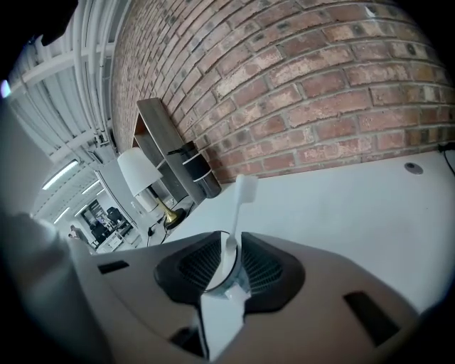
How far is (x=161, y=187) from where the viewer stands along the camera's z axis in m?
1.01

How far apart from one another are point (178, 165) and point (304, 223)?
52.1 centimetres

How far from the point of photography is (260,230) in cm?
21.8

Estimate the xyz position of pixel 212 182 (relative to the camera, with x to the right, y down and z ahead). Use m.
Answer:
(-0.074, 0.001, 0.443)

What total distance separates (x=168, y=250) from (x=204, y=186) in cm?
38.2

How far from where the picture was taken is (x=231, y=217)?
0.978 feet

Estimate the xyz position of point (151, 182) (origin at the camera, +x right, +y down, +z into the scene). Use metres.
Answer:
(-0.309, 0.001, 0.365)

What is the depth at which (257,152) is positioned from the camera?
354mm

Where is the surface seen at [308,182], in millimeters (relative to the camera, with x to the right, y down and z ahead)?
(214, 4, 262)

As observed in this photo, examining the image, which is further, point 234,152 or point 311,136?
point 234,152

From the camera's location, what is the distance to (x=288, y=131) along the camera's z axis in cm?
26.7

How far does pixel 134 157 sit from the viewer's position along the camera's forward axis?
342mm

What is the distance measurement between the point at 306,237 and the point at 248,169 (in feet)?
1.00

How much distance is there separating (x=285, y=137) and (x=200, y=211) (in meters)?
0.39

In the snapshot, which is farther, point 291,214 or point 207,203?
point 207,203

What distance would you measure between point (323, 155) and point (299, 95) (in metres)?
0.17

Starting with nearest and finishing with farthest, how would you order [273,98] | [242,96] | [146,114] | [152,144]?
[273,98] < [242,96] < [146,114] < [152,144]

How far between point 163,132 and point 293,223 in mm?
596

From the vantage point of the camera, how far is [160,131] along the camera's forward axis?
1.394 feet

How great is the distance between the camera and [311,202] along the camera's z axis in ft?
0.69

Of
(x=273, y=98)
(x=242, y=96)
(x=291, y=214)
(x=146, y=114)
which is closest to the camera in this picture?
(x=291, y=214)

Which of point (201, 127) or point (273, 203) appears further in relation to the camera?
point (201, 127)

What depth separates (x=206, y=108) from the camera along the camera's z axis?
35.0cm
